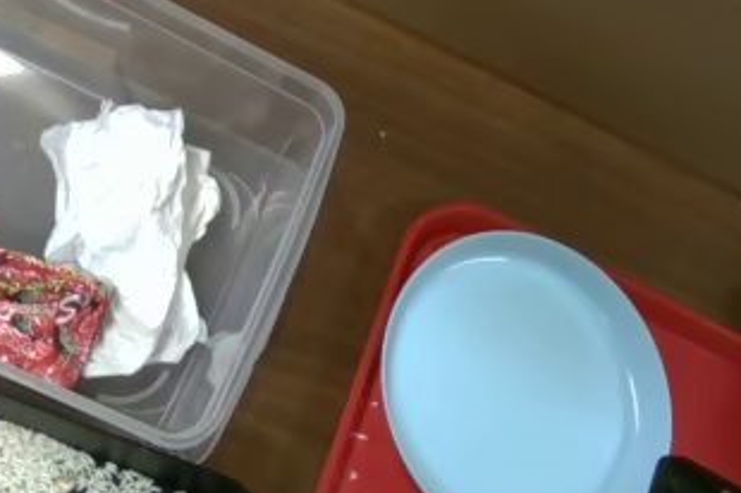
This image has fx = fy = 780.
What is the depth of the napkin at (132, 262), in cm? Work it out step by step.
Actual size ≈ 13.7 cm
Opposite edges: (130, 105), (135, 371)
Size in the image = √((135 - 130)² + (371 - 105)²) = 266 px
Distance from the camera = focal length · actual size / size in the image = 780 · 13.7 / 266 = 40.2 cm
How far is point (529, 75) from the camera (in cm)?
53.5
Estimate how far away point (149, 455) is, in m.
0.378
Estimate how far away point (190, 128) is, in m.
0.458
